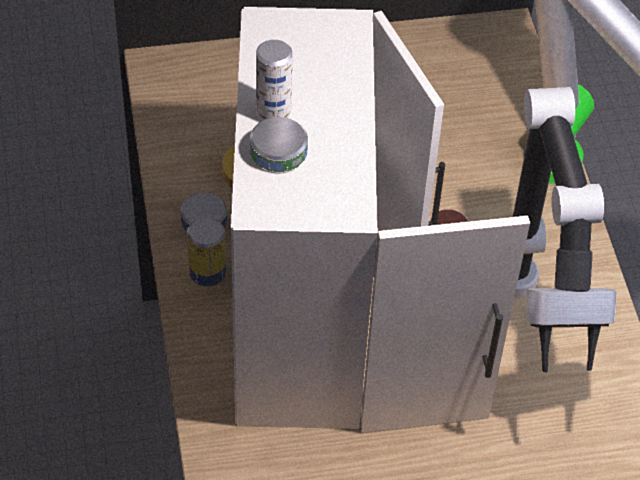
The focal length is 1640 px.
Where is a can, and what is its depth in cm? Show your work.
Position in the image: (273, 79)
Edge pixels: (256, 80), (291, 80)
Apparent span = 291 - 256 = 35 px
Physical span ≈ 5.1 cm
Distance = focal length × physical span / apparent span = 1640 × 5.1 / 35 = 239.0 cm
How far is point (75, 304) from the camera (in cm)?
394.5
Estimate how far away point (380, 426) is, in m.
2.739
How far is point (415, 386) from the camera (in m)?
2.657
